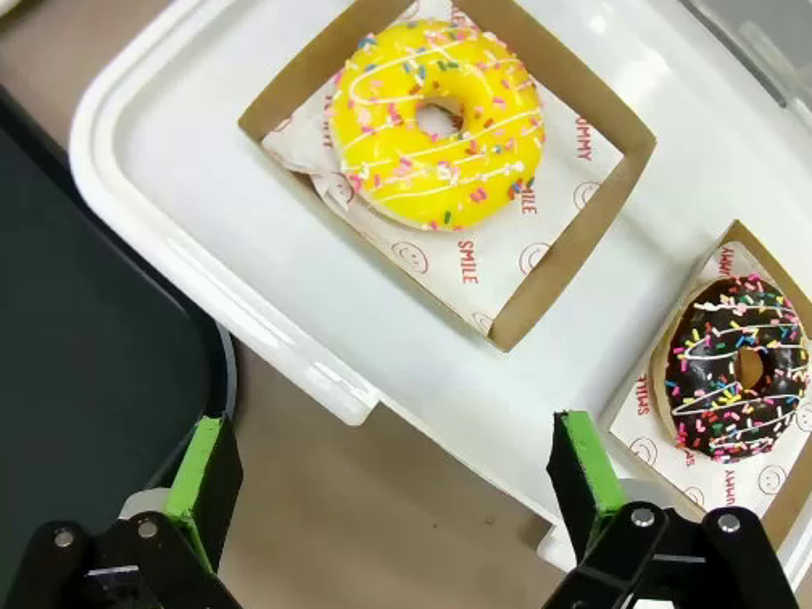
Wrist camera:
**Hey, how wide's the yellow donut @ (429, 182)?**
88 mm wide.

